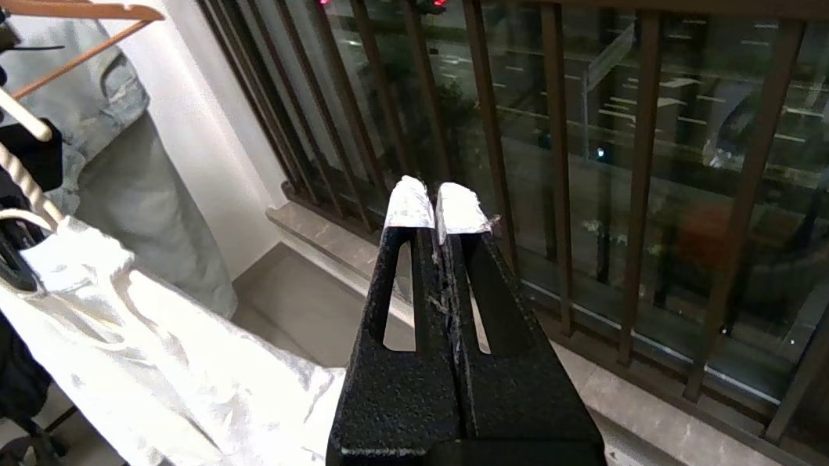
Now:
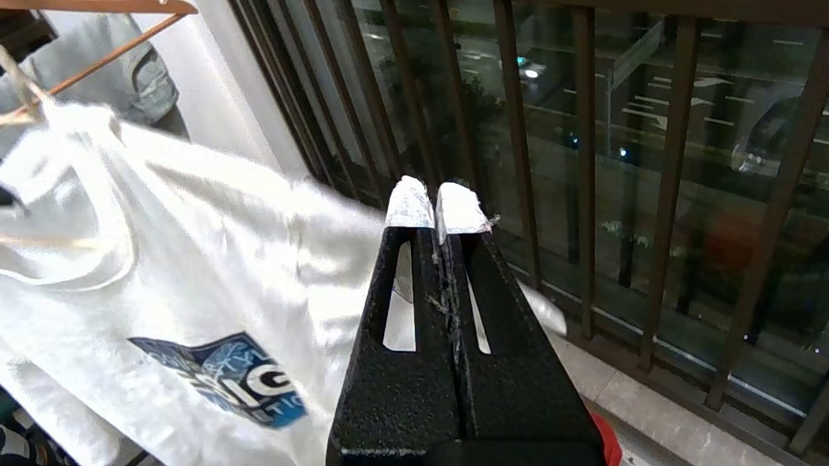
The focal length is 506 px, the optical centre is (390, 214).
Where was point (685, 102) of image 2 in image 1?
[652, 100]
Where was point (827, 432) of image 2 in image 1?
[801, 419]
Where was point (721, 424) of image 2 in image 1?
[699, 415]
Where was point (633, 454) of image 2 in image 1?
[615, 449]
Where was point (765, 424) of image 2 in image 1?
[741, 413]
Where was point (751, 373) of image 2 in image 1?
[726, 363]
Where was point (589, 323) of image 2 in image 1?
[569, 319]
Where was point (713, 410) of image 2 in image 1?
[691, 402]
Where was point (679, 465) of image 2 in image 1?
[661, 458]
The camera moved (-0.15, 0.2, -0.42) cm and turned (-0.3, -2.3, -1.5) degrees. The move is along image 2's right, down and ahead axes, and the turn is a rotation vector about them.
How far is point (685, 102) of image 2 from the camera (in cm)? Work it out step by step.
Match in image 1: (652, 100)
Lens distortion: small
With the camera's turn undone = (652, 100) rotated by (0.3, 2.3, 1.5) degrees = (682, 102)
Parallax in x = 682 - 685 = -3 px, too small to triangulate
Estimated depth ≈ 61.4 cm
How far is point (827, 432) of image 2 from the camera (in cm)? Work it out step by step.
Match in image 1: (801, 419)
Lens distortion: small
With the camera's turn undone = (801, 419) rotated by (0.3, 2.3, 1.5) degrees = (829, 434)
Parallax in x = 829 - 827 = 2 px, too small to triangulate
Estimated depth ≈ 76.2 cm
